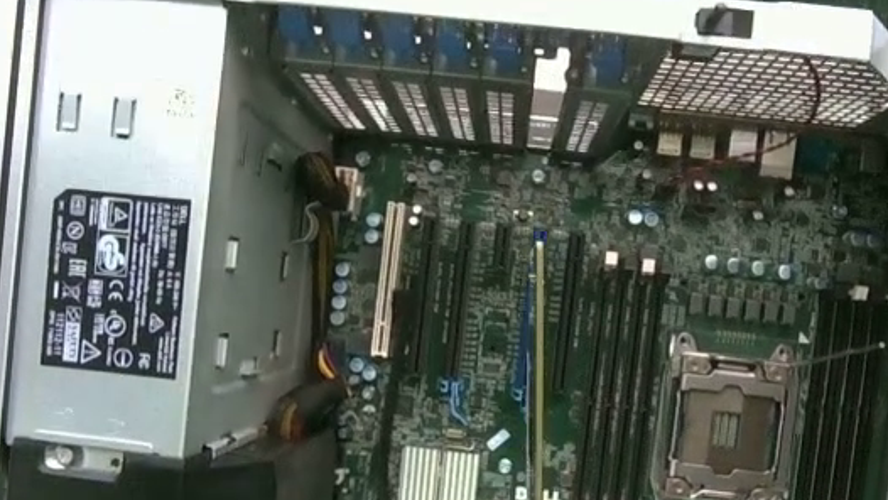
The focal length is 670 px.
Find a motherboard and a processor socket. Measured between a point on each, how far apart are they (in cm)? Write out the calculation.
Motherboard: at (630, 347), depth: about 37.4 cm
Processor socket: at (723, 448), depth: about 37.3 cm
Gap in the image plane: about 7.7 cm
Depth gap = 37.4 - 37.3 = 0.1 cm
Total distance = sqrt(gap in the image plane^2 + depth gap^2) = sqrt(7.7^2 + 0.1^2) = 7.7 cm
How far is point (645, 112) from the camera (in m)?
0.342
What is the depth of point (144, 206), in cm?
23.6
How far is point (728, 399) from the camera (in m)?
0.372
